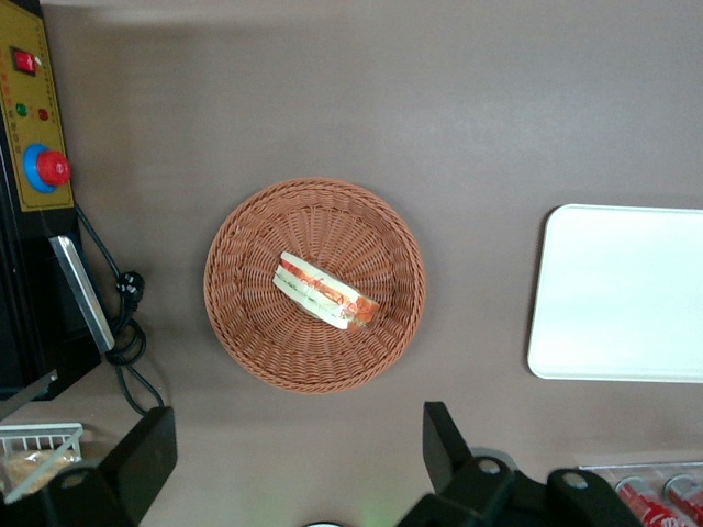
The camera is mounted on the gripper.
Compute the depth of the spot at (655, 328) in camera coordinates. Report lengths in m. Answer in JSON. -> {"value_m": 0.642}
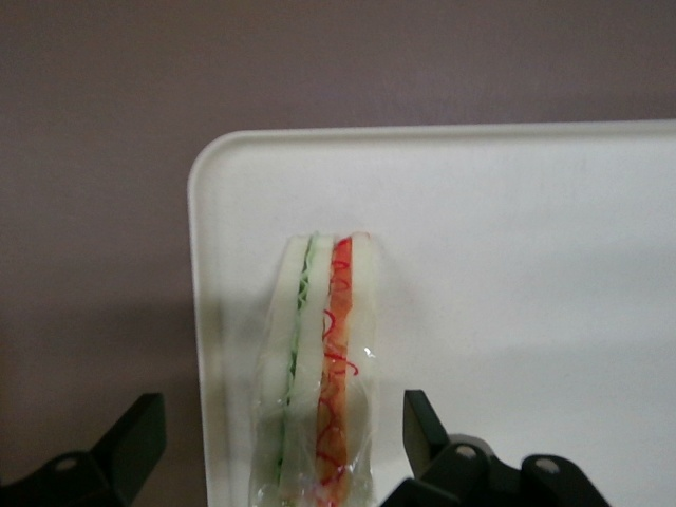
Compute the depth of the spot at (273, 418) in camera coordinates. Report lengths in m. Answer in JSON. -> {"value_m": 0.190}
